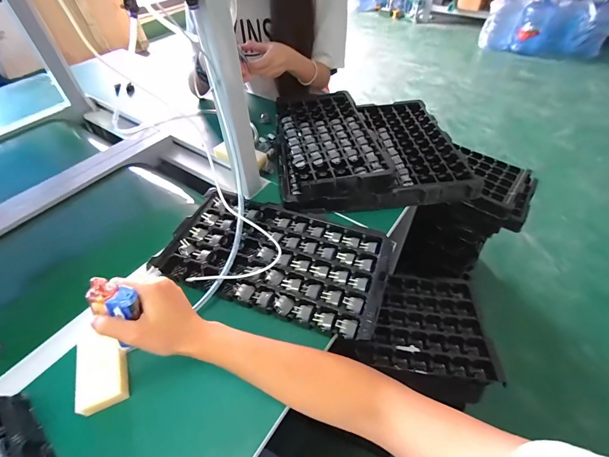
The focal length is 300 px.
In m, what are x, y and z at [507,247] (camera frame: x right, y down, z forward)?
(0.915, 0.087, 1.362)

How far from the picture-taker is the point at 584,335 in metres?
1.18

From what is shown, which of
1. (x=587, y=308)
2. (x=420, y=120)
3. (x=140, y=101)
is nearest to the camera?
(x=420, y=120)

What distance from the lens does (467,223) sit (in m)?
0.78

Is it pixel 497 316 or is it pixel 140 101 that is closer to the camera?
pixel 140 101

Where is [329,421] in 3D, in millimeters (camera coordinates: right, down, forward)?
(29, 230, 360)

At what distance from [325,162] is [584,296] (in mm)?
1332

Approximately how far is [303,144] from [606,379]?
4.625 feet

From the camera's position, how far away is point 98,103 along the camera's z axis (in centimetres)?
95.9

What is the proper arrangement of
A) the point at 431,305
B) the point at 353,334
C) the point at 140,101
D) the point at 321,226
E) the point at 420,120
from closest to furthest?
the point at 353,334
the point at 321,226
the point at 431,305
the point at 420,120
the point at 140,101

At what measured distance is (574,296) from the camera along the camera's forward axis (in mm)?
1251

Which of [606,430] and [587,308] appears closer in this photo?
[606,430]

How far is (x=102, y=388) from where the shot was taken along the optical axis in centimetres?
37.6

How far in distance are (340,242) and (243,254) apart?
0.17 meters

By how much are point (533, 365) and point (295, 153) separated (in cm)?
125.2

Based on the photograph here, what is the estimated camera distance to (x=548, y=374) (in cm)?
115.2

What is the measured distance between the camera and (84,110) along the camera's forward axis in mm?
941

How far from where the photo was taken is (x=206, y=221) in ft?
1.82

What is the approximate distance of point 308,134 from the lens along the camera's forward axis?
2.288 ft

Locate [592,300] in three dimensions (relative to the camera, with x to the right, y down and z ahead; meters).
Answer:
(1.167, 0.291, 1.226)

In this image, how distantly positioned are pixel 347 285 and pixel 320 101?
20.85 inches

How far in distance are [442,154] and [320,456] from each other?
776 millimetres

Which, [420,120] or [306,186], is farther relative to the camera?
[420,120]
